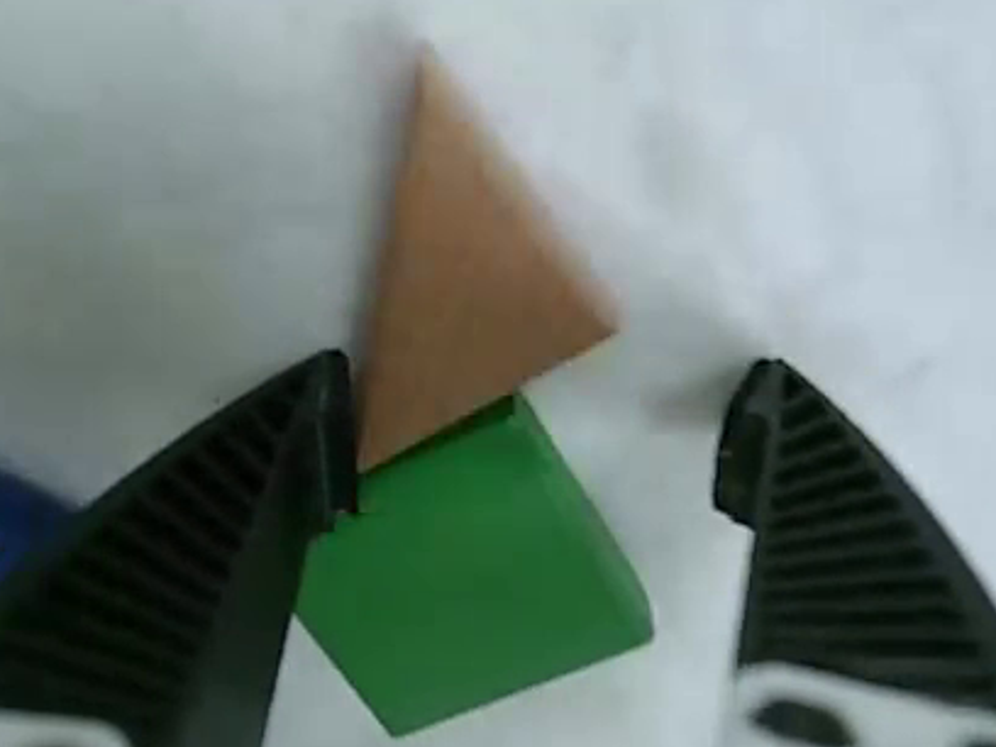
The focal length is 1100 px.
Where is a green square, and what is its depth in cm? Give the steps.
Pixel: (472, 562)
Endpoints: (328, 655), (596, 509)
Size in the image = √((596 − 328)² + (655 − 509)²) = 305 px
True size ≈ 3.6 cm
Depth = focal length × true size ÷ size in the image = 1100 × 3.6 ÷ 305 = 13.0 cm
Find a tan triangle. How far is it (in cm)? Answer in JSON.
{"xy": [462, 264], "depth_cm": 11.2}
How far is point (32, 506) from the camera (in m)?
0.128
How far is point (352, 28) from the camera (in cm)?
10.5
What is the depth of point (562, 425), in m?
0.124
